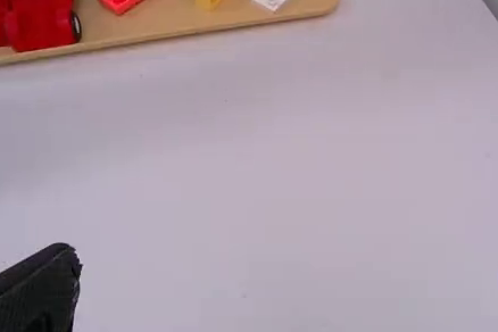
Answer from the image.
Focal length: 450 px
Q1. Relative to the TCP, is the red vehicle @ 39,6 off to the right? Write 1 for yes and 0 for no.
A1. 0

